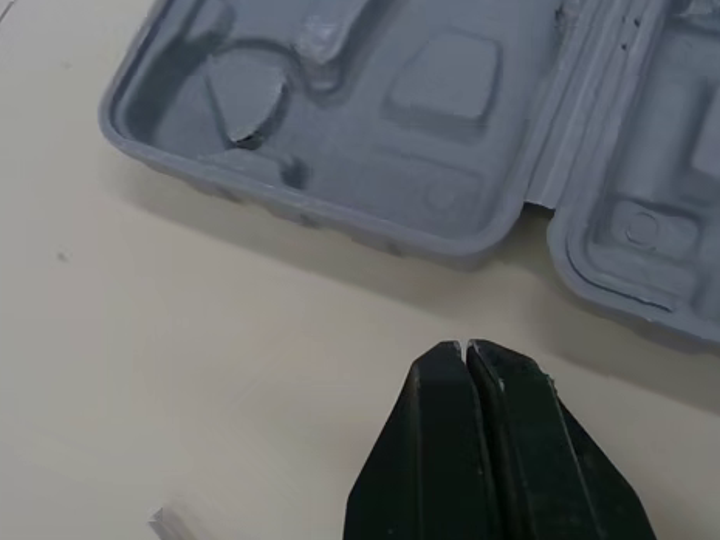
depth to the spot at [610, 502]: 6 cm
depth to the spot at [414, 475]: 6 cm
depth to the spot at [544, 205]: 14 cm
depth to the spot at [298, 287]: 17 cm
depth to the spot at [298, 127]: 18 cm
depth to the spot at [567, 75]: 15 cm
